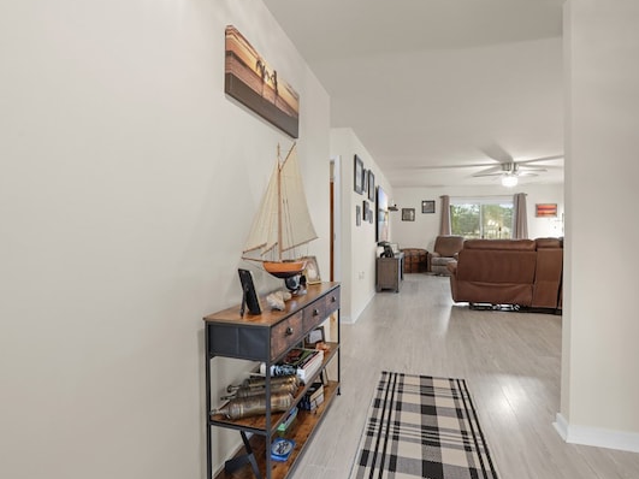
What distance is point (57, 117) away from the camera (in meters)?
0.86

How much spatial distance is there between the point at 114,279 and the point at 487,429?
209 cm

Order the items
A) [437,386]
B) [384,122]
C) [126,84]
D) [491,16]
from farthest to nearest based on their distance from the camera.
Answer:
[384,122] > [437,386] > [491,16] > [126,84]

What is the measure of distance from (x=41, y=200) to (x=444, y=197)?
10044 millimetres

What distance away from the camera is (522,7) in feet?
6.87

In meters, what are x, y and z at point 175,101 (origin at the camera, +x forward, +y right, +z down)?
(1.29, -0.52, -0.50)

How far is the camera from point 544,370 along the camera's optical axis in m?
2.98

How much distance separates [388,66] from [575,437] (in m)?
2.65

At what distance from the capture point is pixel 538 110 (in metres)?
3.87

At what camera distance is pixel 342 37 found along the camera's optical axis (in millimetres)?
2364

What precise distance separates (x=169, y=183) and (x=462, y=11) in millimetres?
1938

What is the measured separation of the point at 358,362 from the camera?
3068mm

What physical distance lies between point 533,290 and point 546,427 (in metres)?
3.21

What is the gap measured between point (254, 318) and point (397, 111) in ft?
10.4

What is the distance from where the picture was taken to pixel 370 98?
3496 mm

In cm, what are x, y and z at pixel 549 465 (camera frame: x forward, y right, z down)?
(177, 109, 107)

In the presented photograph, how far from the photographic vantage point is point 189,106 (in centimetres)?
137

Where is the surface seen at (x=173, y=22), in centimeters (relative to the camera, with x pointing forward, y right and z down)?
(128, -52, -77)

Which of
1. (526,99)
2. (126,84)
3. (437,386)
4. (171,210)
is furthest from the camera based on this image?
(526,99)

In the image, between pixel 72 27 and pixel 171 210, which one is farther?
pixel 171 210

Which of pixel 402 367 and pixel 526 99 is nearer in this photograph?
pixel 402 367

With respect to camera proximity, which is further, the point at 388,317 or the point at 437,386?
the point at 388,317

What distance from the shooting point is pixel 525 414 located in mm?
2261
